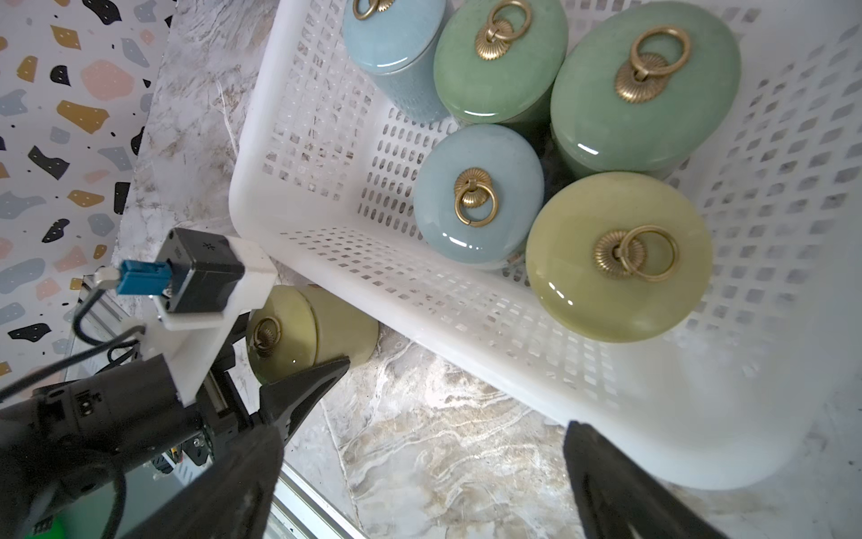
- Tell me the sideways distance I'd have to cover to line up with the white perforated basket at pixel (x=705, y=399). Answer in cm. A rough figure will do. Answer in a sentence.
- Taken left-right from the claw, the white perforated basket at pixel (x=705, y=399) is located 13 centimeters right.
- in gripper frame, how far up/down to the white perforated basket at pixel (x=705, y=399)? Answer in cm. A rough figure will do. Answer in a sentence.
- For the arm to point straight at the white perforated basket at pixel (x=705, y=399), its up/down shift in the gripper's own frame is 3 centimeters down.
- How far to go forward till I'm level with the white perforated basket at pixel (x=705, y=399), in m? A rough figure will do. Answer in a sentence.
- The gripper's remaining advance to be level with the white perforated basket at pixel (x=705, y=399) is 0.04 meters.
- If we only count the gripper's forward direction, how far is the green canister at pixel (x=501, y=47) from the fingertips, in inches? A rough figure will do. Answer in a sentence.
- Along where the gripper points, the separation between its tips and the green canister at pixel (x=501, y=47) is 6 inches.
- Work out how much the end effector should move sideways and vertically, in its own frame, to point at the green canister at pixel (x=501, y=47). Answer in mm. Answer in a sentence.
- To center the green canister at pixel (x=501, y=47) on the tool axis, the gripper moves 41 millimeters right and 115 millimeters up.
